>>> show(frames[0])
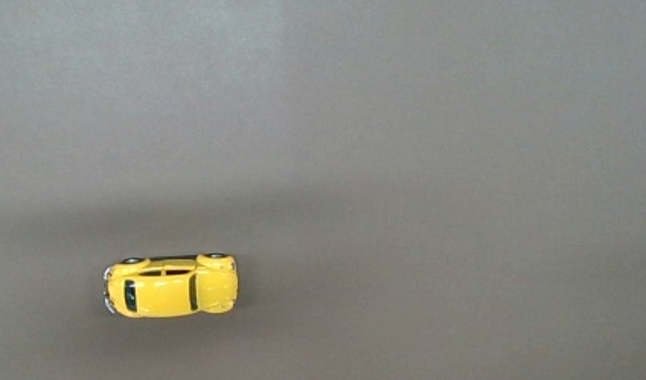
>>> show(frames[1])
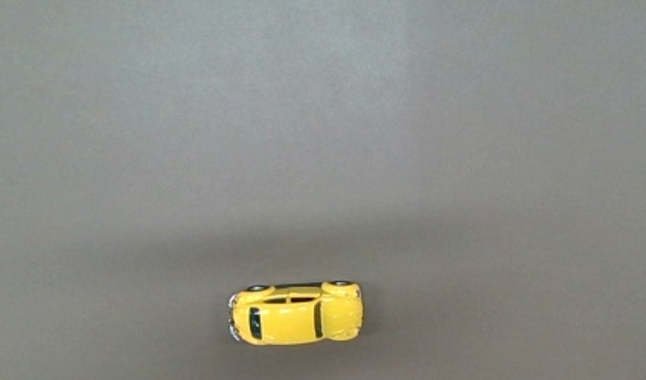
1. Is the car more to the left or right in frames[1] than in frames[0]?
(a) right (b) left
a
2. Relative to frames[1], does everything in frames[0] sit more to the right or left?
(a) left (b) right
a
